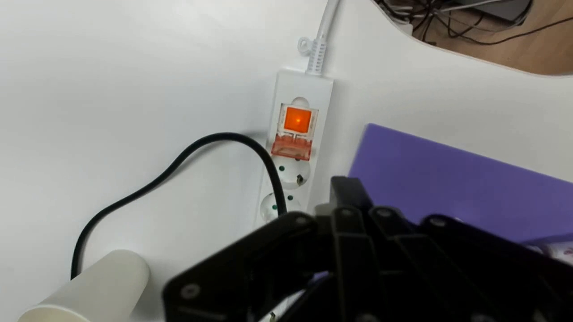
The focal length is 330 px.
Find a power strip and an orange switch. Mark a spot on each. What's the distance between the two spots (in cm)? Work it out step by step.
Power strip: pixel (303, 91), depth: about 28.0 cm
Orange switch: pixel (297, 119), depth: about 29.0 cm
Offset in the image plane: about 2.3 cm
Depth offset = 29.0 - 28.0 = 1.0 cm
Total distance = sqrt(offset in the image plane^2 + depth offset^2) = sqrt(2.3^2 + 1.0^2) = 2.5 cm
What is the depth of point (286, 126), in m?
0.294
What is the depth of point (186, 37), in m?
0.313
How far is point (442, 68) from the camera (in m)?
0.302
